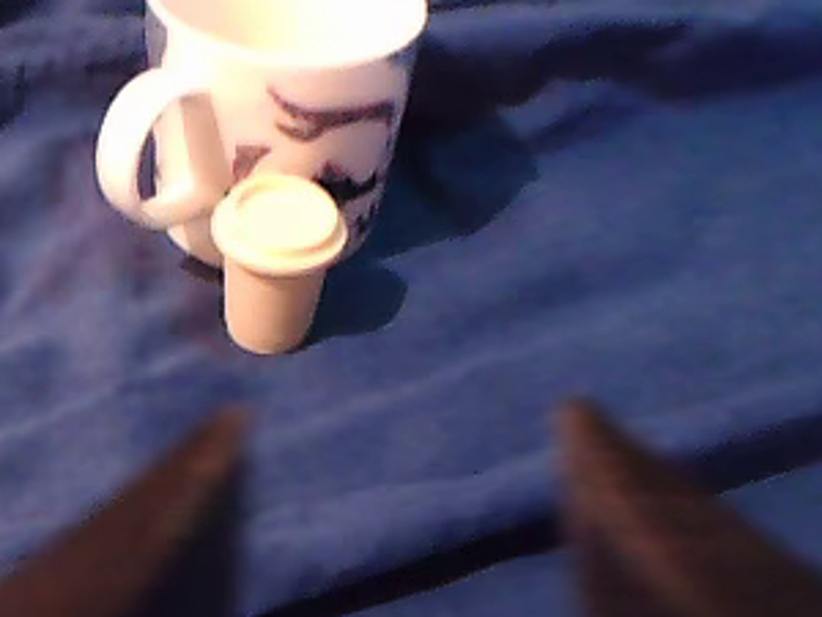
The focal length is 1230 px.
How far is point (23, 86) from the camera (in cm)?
41.1
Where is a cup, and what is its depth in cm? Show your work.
Location: (283, 34)
Opposite edges: (150, 70), (396, 134)
Span in pixels = √((396 - 150)² + (134 - 70)²) = 254 px
True span ≈ 7.5 cm
Distance = focal length · true span / span in pixels = 1230 · 7.5 / 254 = 36.3 cm
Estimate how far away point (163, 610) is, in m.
0.097
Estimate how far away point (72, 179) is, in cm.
39.4
